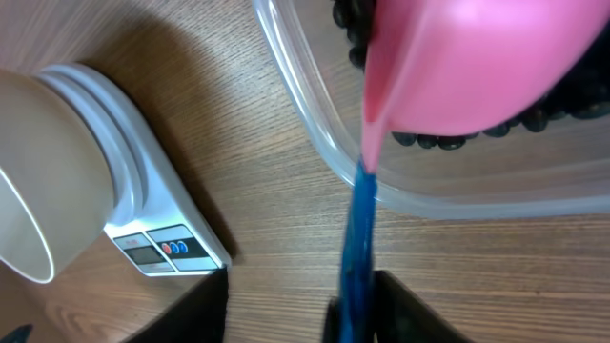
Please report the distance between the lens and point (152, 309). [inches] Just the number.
17.4
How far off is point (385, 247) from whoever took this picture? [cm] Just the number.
20.3
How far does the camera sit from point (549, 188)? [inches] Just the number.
3.2
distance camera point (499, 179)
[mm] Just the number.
152
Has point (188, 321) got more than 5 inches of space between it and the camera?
no
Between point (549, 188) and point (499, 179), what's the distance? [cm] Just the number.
7.9
